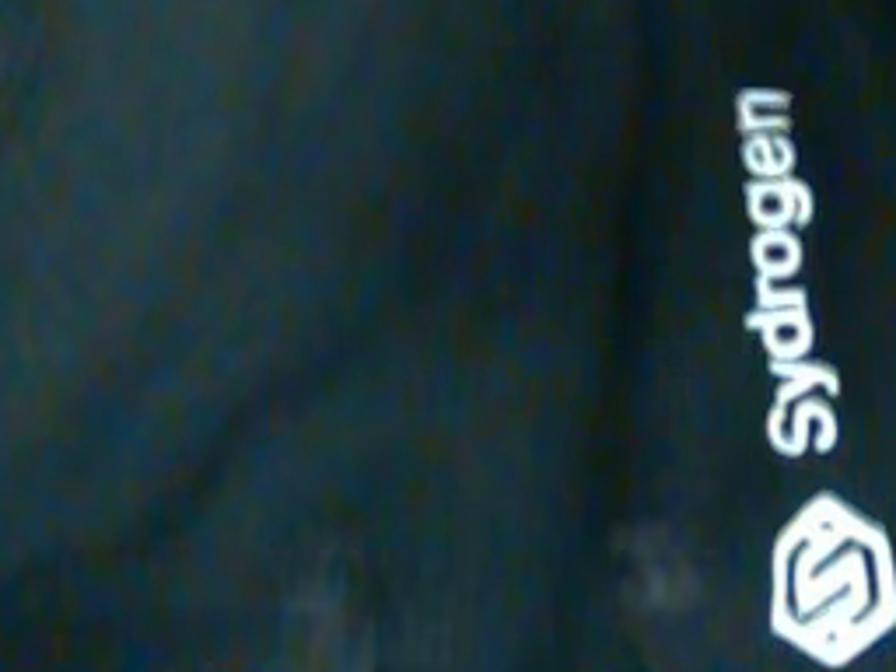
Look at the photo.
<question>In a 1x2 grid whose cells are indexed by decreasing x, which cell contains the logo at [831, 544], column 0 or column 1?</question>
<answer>Column 0.</answer>
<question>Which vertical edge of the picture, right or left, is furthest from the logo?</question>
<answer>Left.</answer>
